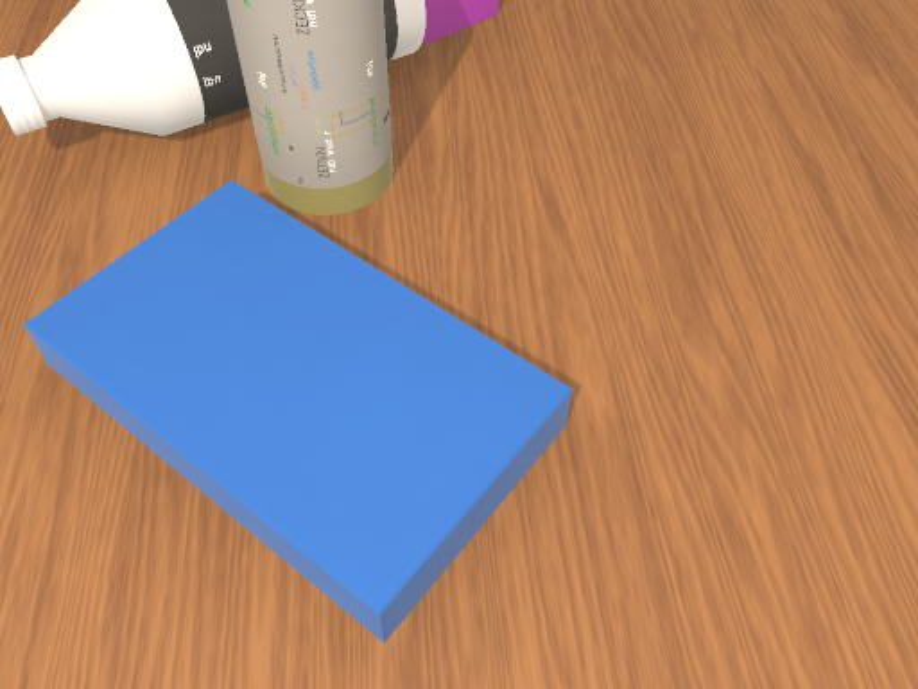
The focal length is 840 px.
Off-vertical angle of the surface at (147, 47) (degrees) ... 37
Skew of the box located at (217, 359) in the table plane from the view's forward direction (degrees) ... 53
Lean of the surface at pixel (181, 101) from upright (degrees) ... 7
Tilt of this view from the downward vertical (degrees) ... 38
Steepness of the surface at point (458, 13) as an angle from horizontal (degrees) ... 90
